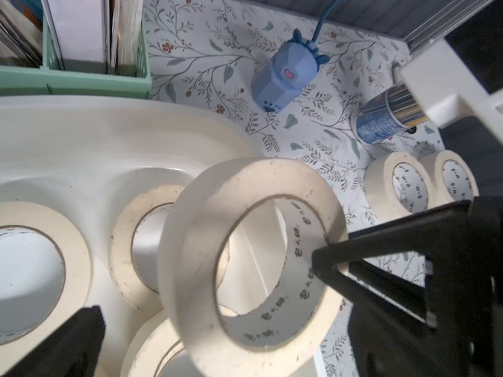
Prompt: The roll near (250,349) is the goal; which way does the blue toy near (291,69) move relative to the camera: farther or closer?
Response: closer

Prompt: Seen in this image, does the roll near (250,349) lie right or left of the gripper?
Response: right

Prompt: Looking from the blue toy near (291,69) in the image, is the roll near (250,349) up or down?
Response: down

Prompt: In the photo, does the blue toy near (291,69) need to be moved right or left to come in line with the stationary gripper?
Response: left

